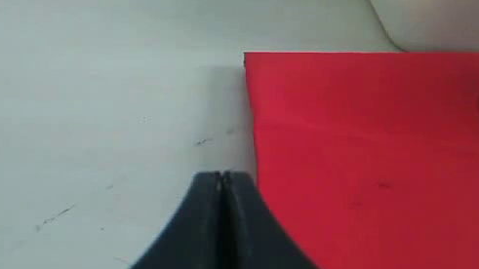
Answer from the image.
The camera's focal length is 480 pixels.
Operator: Would you say the red cloth at pixel column 390, row 175 is less than 400 mm from the gripper's fingertips? Write 1 for yes and 0 for no.
Robot: 1
